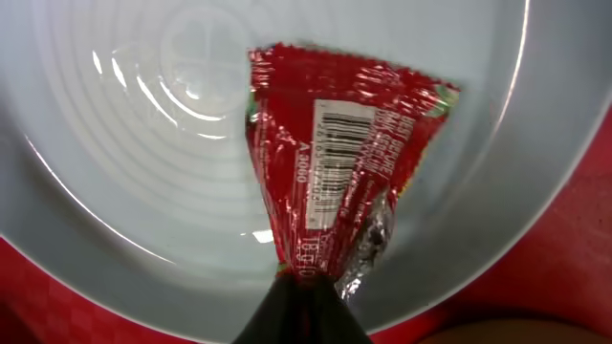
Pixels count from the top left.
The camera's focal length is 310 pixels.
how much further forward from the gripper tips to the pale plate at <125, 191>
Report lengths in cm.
2.7 cm
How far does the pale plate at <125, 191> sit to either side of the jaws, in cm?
left 6.5 cm
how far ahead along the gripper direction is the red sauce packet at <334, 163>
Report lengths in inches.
0.2 in
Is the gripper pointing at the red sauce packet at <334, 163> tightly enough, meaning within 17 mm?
no
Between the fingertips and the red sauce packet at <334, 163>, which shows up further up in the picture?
the red sauce packet at <334, 163>
